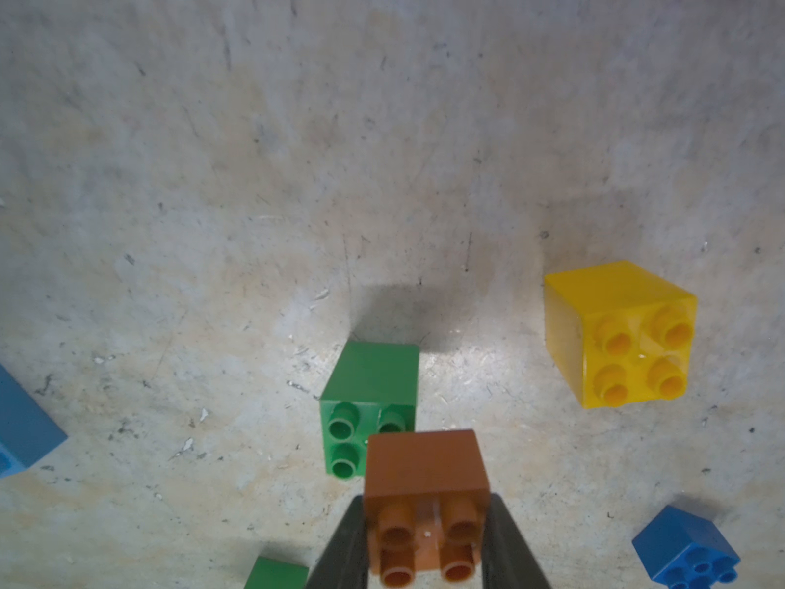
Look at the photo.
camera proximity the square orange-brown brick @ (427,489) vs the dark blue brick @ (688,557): the square orange-brown brick
